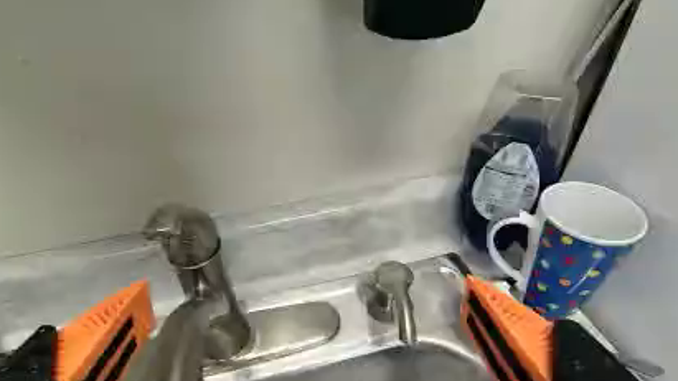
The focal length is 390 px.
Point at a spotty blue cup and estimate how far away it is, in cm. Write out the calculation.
Pixel: (583, 226)
Endpoints: (541, 198), (601, 280)
Apparent size = √((601 - 541)² + (280 - 198)²) = 102 px
Real size ≈ 9.7 cm
Depth = focal length × real size / apparent size = 390 × 9.7 / 102 = 37.1 cm
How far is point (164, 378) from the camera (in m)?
0.211
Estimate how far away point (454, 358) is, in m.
0.431
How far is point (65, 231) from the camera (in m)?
0.431
